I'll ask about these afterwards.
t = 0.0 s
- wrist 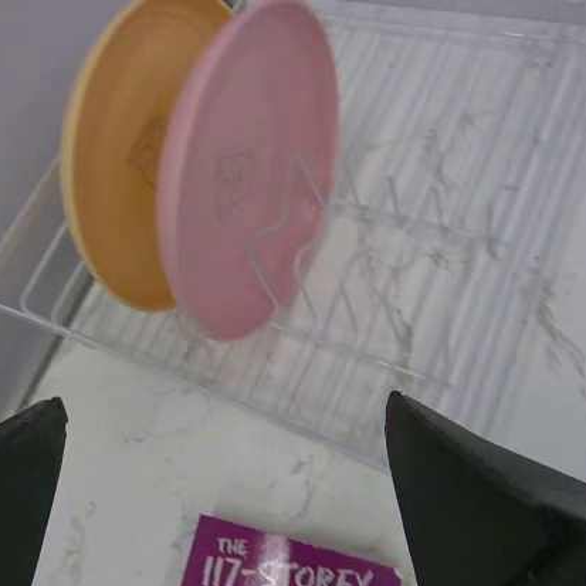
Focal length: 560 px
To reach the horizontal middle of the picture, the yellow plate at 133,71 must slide right.
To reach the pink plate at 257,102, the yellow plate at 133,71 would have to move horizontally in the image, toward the right.
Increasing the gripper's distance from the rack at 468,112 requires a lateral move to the left.
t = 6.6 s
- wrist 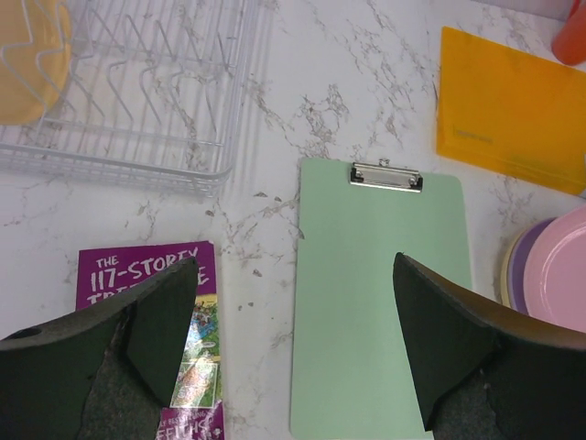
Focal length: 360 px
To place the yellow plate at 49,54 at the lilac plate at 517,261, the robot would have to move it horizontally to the right in the image.
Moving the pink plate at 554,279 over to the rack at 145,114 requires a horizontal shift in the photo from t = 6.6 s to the left.
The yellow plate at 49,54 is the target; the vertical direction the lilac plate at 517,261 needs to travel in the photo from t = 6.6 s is up.
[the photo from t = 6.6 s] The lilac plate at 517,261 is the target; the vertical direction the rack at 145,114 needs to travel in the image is down.
